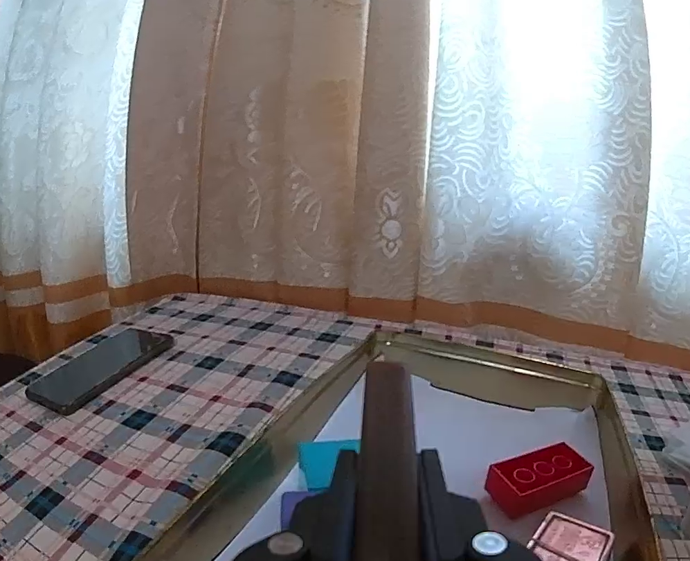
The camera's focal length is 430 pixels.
Is the black phone located at column 99, row 369 located more distant from the camera compared to the surface at column 413, row 230?
(A) No
(B) Yes

(A)

What is the depth value of the long dark brown wooden bar located at column 389, row 451?
(A) 2.7 centimetres
(B) 5.4 centimetres
(C) 10.6 centimetres

(C)

Checking: how far is the gold-rimmed tray located at column 621, row 437 from my camera right now?
(A) 20.9 centimetres
(B) 14.1 centimetres
(C) 9.5 centimetres

(A)

dist the red brick located at column 540, row 476 to the gold-rimmed tray located at column 621, row 437?
(A) 6.3 centimetres
(B) 4.5 centimetres
(C) 12.5 centimetres
(D) 8.9 centimetres

(A)

